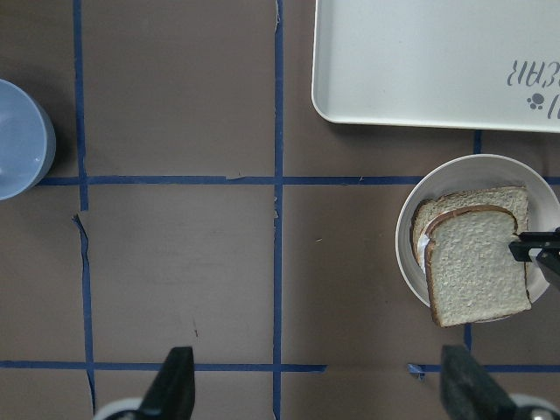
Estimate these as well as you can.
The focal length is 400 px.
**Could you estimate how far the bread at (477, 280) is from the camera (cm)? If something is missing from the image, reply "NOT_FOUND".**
46.1

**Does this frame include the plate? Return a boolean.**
true

